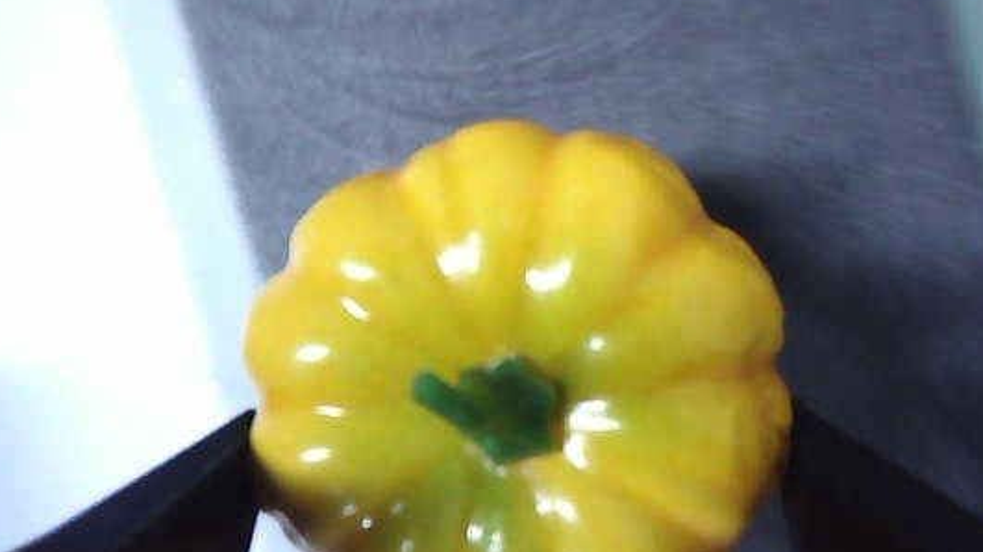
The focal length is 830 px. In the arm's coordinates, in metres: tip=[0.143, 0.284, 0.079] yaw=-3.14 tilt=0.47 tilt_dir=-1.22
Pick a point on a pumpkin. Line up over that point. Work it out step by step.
Pumpkin: pixel (513, 393)
Going straight down, the gripper lands at: (525, 435)
Error right in the image ≈ 0.003 m
Error up in the image ≈ 0.009 m
Image right, in the arm's axes = (cos(yaw), sin(yaw)) = (cos(-3.14), sin(-3.14)) = (-1.000, -0.002)
Image up, in the arm's axes = (-sin(yaw), cos(yaw)) = (0.002, -1.000)
Move = error right · image right + error up · image up = 0.003 · (-1.000, -0.002) + 0.009 · (0.002, -1.000) = (-0.003, -0.009) m
Target = tip + move = (0.143, 0.284) + (-0.003, -0.009) = (0.140, 0.275) m
Length of the move = √((-0.003)² + (-0.009)²) = 0.009 m
Lined up before moving (within 0.02 m)? 0.009 < 0.02, so yes
